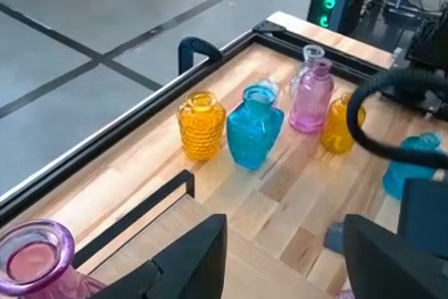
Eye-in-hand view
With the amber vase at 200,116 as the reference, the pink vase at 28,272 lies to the left in the picture.
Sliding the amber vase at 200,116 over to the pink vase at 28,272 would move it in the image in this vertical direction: down.
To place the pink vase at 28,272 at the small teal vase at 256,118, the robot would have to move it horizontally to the right in the image.
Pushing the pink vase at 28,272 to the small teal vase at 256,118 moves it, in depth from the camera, farther
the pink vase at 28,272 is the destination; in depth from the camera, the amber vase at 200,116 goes closer
